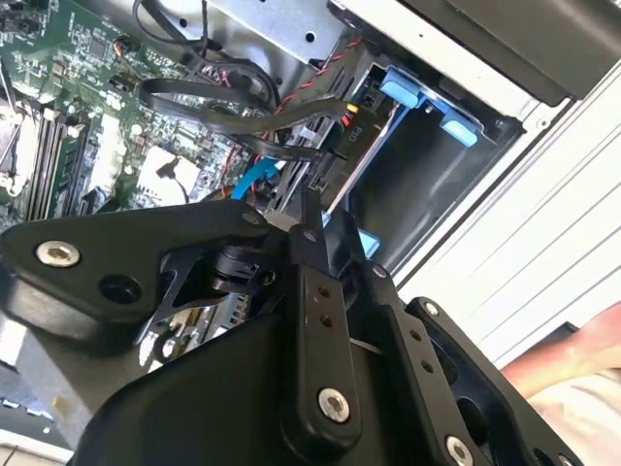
The estimated depth of pixel (482, 369) from the camera is 100 mm.
Between pixel (133, 62) and pixel (323, 196), the one lying at greater depth is pixel (133, 62).
The picture puts pixel (59, 161) at a depth of 311 mm.
Pixel (133, 62) and pixel (323, 196) sit about 206 mm from each other.
In this image, the depth of pixel (63, 167) is roughly 320 mm.
